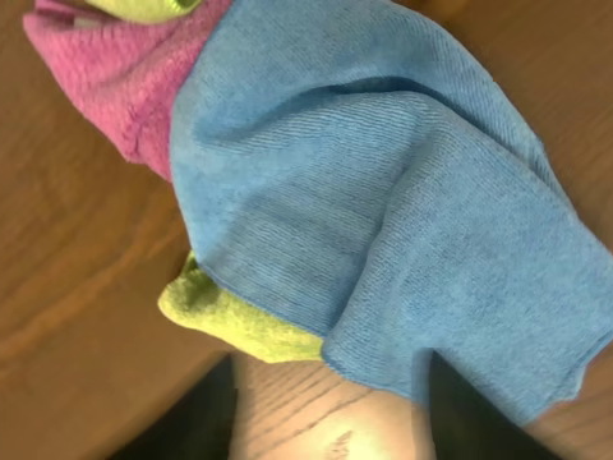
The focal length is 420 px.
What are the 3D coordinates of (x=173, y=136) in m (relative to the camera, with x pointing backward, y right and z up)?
(-0.232, -0.073, 0.052)

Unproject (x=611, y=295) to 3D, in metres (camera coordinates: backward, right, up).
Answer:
(-0.220, 0.169, -0.036)

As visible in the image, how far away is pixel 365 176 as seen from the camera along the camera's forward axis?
0.22 metres

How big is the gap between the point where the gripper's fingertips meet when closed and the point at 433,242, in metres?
0.14

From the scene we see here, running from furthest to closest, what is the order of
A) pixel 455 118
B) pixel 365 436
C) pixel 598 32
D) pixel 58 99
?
pixel 58 99 > pixel 365 436 > pixel 598 32 > pixel 455 118

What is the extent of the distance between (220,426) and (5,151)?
326 mm

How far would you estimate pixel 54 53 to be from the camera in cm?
28.0

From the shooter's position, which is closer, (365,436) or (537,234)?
(537,234)

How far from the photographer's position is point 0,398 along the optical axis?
13.46 inches

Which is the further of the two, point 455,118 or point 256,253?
point 256,253

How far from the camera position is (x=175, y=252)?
29.9cm

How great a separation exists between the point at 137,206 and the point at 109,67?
0.308 feet

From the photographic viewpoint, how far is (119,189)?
303mm

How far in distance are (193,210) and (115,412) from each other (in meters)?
0.19

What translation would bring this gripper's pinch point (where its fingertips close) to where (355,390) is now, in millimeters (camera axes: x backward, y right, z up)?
(-188, 30, -75)

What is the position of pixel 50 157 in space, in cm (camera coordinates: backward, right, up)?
(-31.3, -18.9, 5.3)

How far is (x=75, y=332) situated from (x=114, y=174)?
4.94 inches

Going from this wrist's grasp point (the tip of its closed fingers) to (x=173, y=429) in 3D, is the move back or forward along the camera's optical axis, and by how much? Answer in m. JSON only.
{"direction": "back", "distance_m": 0.028}

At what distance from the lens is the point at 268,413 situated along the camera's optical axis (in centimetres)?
29.7

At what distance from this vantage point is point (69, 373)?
0.33 meters

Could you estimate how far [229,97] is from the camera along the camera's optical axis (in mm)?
221

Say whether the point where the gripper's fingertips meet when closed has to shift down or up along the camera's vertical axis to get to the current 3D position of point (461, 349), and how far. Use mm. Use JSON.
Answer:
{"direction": "down", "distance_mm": 33}

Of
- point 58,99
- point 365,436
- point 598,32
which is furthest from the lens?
point 58,99

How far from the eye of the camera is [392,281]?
0.702 feet

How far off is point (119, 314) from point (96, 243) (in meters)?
0.06

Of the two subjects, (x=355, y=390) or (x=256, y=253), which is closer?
(x=256, y=253)

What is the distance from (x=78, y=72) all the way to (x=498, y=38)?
265 millimetres
